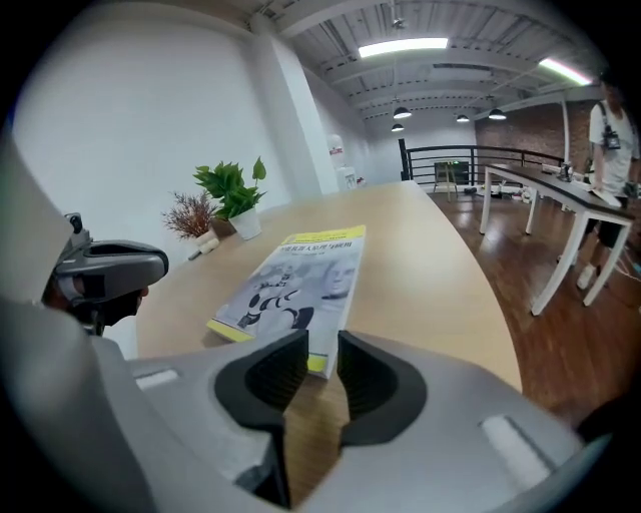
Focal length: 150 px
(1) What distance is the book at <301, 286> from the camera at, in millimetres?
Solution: 193
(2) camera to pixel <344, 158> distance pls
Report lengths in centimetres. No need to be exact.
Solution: 189
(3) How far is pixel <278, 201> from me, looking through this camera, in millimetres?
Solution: 1262
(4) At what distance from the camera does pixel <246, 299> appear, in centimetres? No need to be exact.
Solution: 20
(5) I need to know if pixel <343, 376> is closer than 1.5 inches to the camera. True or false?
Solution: false
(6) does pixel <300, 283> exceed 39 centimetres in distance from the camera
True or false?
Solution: false
